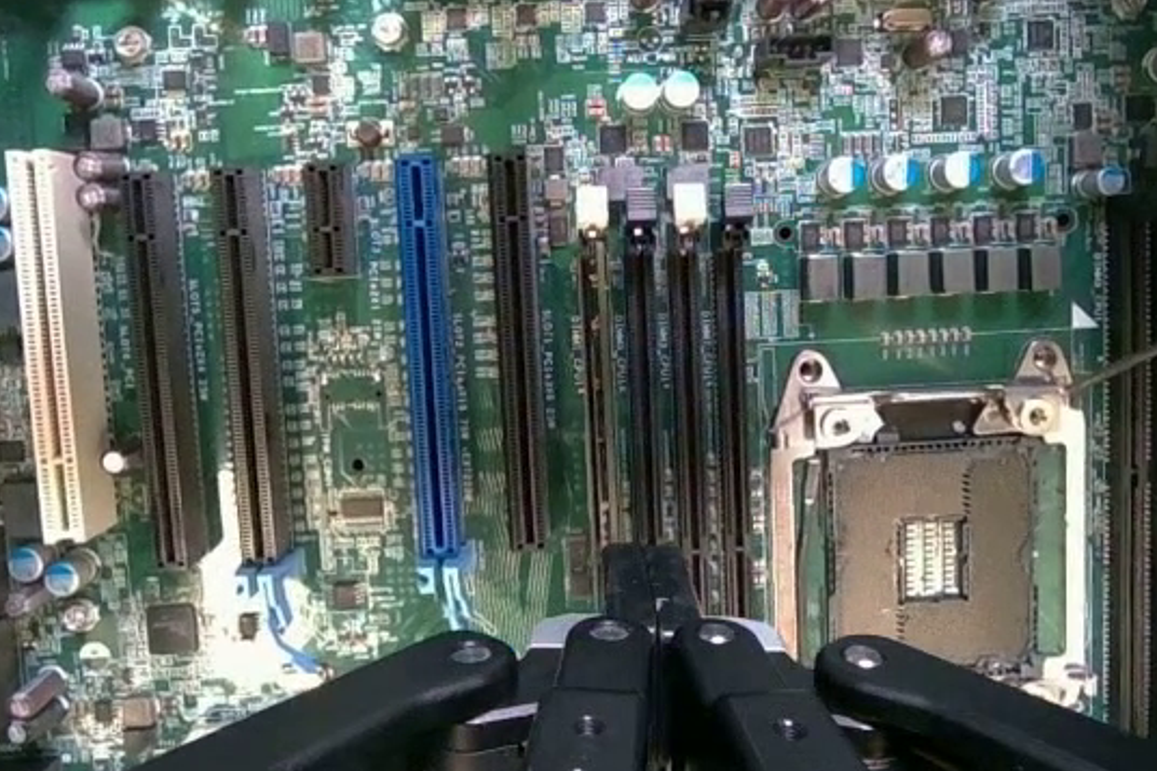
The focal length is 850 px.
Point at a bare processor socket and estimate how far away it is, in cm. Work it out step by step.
Pixel: (935, 551)
Endpoints: (771, 517), (1084, 521)
Apparent size = √((1084 − 771)² + (521 − 517)²) = 313 px
Real size ≈ 7.7 cm
Distance from the camera = focal length × real size / apparent size = 850 × 7.7 / 313 = 20.9 cm
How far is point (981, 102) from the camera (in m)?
0.198
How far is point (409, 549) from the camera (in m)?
0.203
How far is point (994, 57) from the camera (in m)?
0.197
